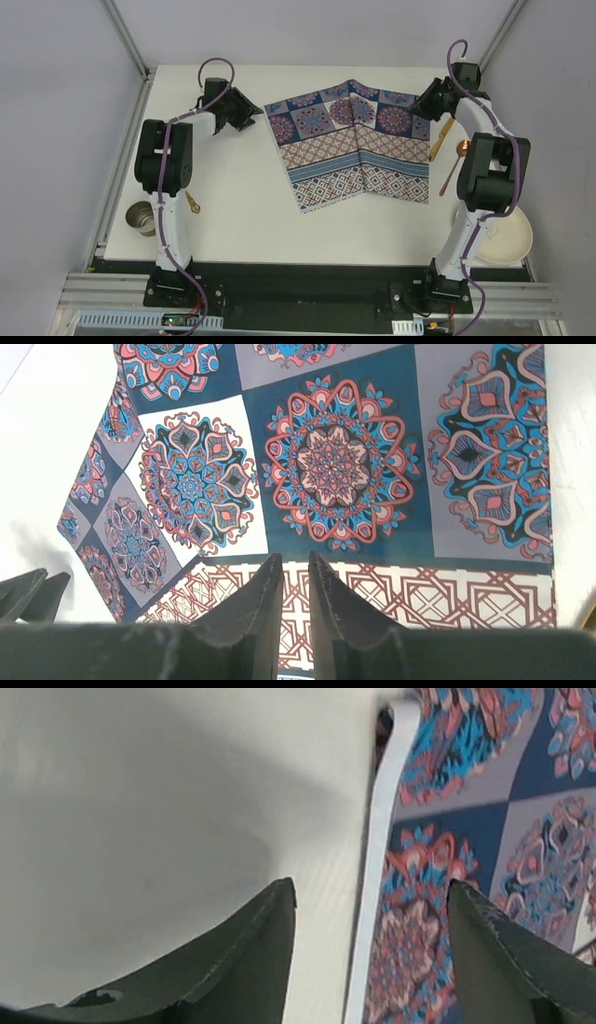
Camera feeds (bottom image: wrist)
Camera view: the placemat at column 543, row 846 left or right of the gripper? right
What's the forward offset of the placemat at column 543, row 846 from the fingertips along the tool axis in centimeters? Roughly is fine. 8
